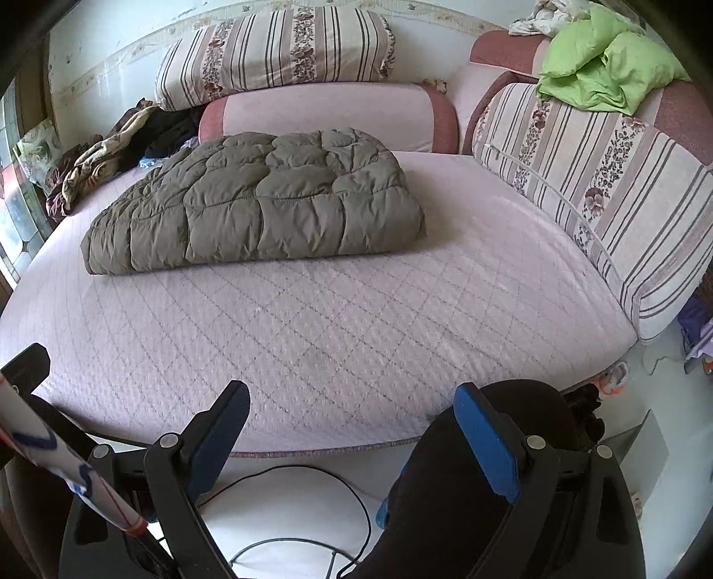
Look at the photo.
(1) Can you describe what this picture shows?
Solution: A wide-angle view of a bed with a pale pink quilted cover, a folded grey-green quilt, striped floral pillows and some piled-up fabric, with two dark gripper arms with blue pads in the foreground.
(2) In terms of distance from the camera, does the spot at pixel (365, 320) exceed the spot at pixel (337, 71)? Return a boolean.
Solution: false
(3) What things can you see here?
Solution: Bed, folded quilt, striped pillows, green fabric, piled clothes, black cables, gripper arms
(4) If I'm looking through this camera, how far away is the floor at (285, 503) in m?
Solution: 0.468
